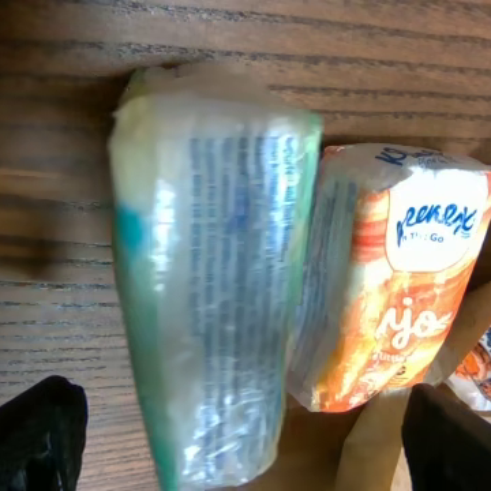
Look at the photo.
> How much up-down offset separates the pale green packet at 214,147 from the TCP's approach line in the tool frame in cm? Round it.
It's 6 centimetres up.
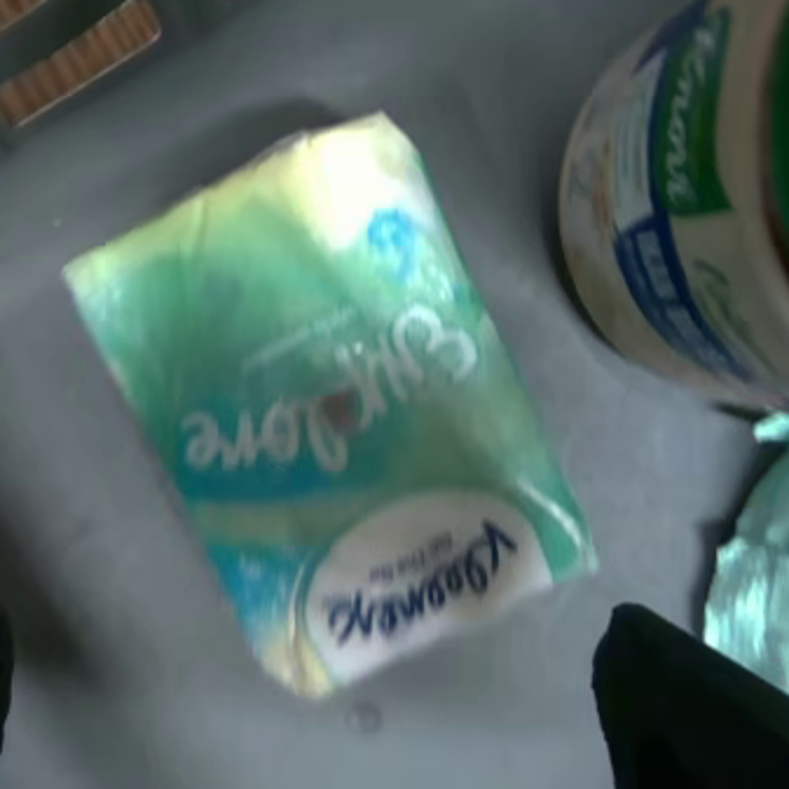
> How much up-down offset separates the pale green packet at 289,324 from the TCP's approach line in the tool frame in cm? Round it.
It's 3 centimetres up.
